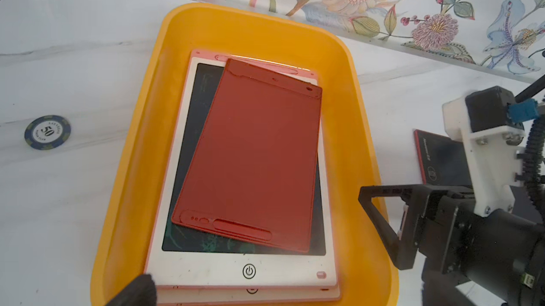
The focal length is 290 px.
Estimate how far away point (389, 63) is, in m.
0.532
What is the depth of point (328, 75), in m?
0.415
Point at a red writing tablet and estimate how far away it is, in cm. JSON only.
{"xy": [253, 157], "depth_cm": 33.5}
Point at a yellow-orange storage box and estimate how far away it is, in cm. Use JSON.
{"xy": [132, 188], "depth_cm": 24.3}
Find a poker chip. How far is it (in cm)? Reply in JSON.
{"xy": [48, 132], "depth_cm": 30.9}
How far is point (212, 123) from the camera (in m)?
0.340
